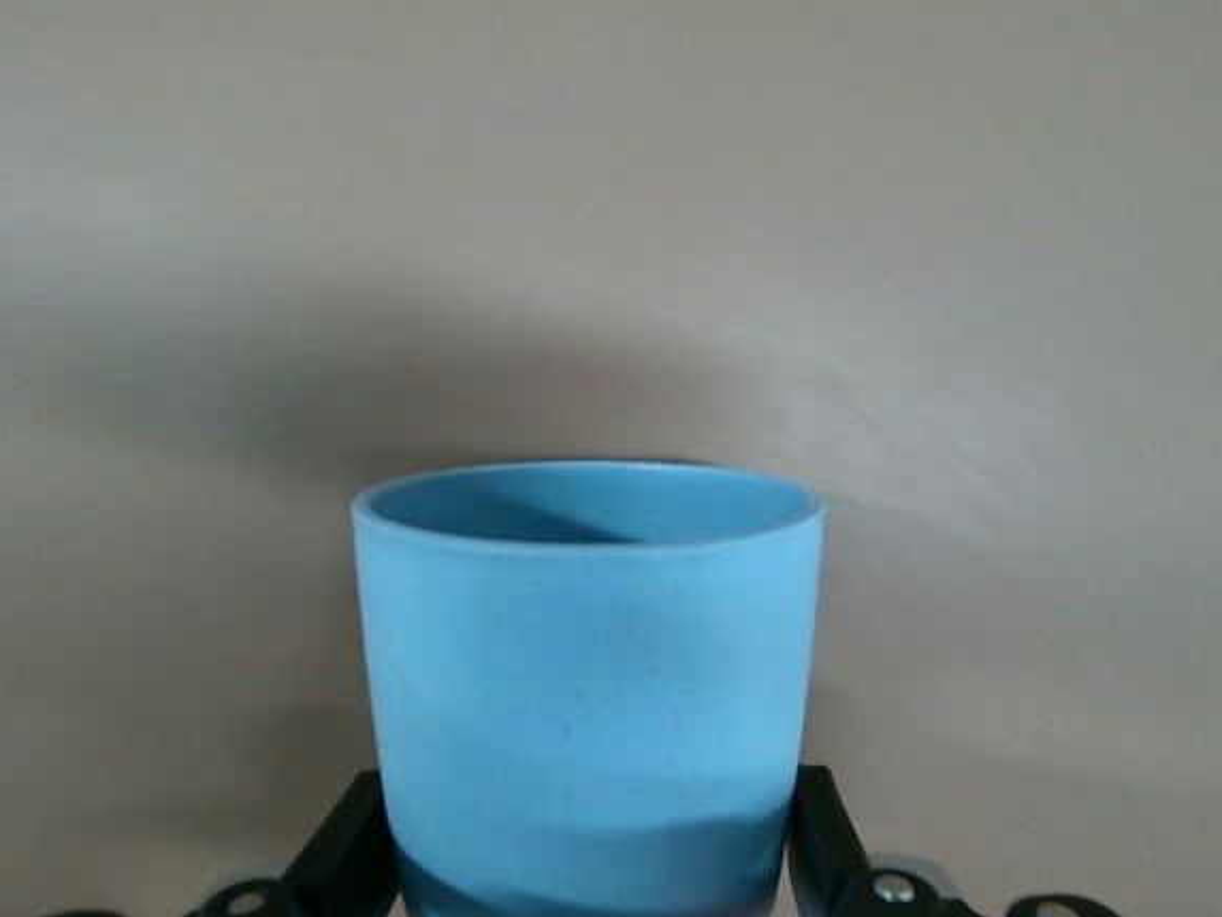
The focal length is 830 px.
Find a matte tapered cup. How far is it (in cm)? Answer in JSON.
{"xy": [589, 630], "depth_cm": 10.4}
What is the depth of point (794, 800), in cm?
14.5
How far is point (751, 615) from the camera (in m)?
0.11
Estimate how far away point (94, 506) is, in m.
0.17
